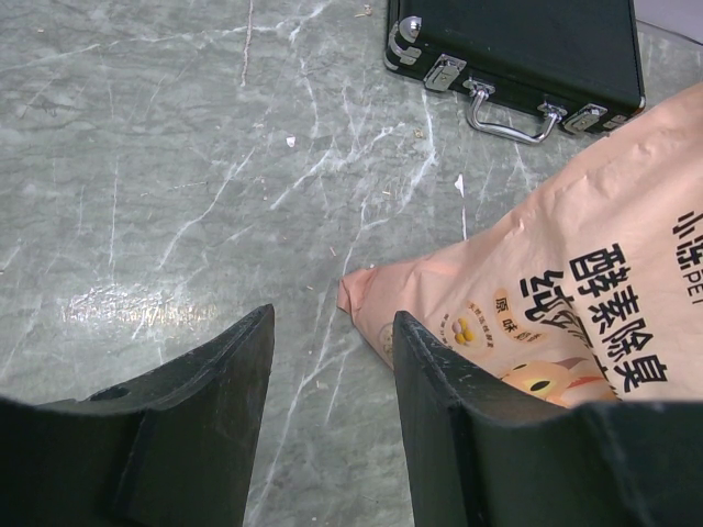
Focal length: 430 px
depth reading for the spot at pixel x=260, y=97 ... 39.2 centimetres
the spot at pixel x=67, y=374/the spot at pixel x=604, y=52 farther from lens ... the spot at pixel x=604, y=52
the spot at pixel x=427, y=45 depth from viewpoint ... 40.1 centimetres
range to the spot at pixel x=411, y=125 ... 44.0 centimetres
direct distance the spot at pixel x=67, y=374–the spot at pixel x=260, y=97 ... 27.5 centimetres
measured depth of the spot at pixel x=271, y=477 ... 32.4 centimetres
